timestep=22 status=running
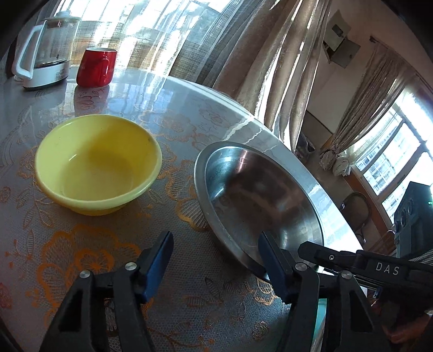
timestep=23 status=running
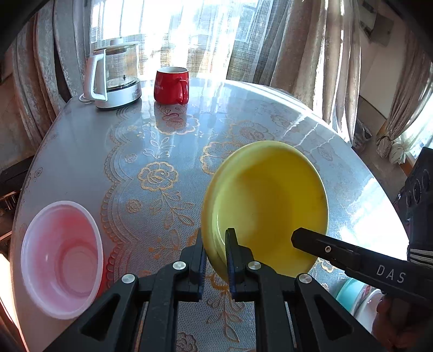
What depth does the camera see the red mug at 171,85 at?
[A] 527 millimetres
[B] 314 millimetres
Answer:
[B] 314 millimetres
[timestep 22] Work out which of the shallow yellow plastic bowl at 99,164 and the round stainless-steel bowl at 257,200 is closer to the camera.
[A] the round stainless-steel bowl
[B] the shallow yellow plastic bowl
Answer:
[B] the shallow yellow plastic bowl
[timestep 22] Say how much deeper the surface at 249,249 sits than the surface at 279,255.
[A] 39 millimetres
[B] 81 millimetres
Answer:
[B] 81 millimetres
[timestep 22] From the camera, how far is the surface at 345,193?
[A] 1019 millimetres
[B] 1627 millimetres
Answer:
[B] 1627 millimetres
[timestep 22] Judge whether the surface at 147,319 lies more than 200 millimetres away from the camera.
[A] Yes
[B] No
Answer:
[B] No
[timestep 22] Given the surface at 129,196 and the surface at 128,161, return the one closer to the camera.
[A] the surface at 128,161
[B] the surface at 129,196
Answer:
[B] the surface at 129,196
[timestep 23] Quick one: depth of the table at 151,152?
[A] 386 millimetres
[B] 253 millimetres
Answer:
[B] 253 millimetres
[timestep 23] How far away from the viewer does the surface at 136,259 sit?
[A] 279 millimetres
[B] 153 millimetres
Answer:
[B] 153 millimetres
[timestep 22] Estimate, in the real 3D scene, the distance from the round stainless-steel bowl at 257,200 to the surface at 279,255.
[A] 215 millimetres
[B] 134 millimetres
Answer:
[B] 134 millimetres
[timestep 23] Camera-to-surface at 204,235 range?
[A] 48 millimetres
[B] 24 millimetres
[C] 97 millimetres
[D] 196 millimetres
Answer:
[C] 97 millimetres
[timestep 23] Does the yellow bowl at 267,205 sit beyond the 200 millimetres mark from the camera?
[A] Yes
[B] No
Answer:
[B] No
